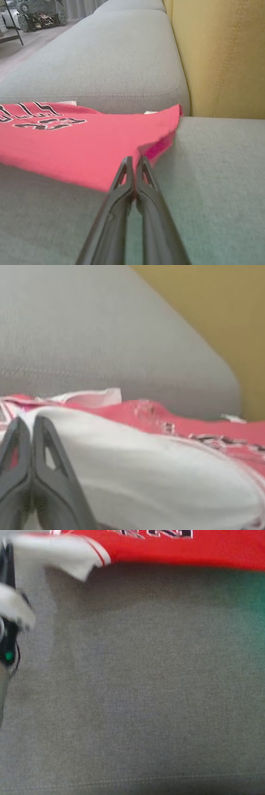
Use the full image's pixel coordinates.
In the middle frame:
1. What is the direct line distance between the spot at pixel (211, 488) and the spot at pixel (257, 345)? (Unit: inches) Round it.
My estimate is 23 in.
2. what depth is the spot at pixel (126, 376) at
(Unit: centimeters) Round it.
50 cm from the camera.
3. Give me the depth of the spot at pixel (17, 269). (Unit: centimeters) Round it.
Maybe 61 cm.
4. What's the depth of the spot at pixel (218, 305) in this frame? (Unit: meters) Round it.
I'd estimate 0.77 m.
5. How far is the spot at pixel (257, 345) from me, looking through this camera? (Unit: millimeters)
Around 686 mm.
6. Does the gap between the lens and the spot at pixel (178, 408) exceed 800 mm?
No
